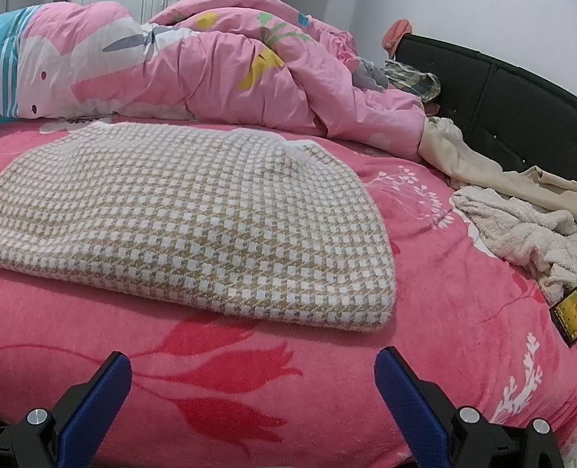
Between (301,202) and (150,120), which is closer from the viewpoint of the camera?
(301,202)

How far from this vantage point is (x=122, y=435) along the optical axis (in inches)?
6.33

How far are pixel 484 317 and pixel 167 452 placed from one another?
0.353 m

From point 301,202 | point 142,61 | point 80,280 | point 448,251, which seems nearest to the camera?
point 80,280

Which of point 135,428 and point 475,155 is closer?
point 135,428

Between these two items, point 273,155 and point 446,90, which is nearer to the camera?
point 273,155

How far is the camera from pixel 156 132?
0.347m

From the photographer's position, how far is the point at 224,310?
0.221 metres

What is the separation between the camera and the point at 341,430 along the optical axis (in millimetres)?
193

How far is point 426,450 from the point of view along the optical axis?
0.059 m

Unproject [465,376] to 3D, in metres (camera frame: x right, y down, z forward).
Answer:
(0.172, 0.126, 0.226)

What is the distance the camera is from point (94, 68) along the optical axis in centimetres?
44.0

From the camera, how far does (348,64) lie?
0.722 m

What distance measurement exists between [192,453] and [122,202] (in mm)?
217

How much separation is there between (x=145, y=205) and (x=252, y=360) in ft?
0.508

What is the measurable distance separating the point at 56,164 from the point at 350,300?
357 millimetres

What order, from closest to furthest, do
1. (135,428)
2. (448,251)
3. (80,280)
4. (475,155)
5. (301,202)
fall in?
1. (135,428)
2. (80,280)
3. (301,202)
4. (448,251)
5. (475,155)

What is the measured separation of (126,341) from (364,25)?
2870mm

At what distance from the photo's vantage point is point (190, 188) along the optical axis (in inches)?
10.23

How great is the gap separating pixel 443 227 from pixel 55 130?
0.778m

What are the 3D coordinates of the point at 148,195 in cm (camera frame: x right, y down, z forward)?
(-12.1, -3.7, 24.4)

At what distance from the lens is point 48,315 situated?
18.4 centimetres

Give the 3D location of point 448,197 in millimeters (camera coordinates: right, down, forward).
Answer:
(326, -82, 552)
